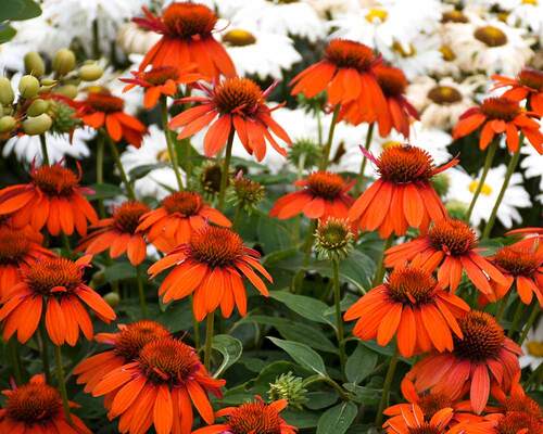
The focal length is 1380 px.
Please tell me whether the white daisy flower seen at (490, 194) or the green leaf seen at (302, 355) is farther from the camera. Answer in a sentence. The more distant is the white daisy flower.
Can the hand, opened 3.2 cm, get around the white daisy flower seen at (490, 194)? No.
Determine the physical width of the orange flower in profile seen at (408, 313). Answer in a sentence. I'd put it at 6.7 cm.
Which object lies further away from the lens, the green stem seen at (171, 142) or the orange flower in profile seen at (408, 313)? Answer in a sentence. The green stem is further.
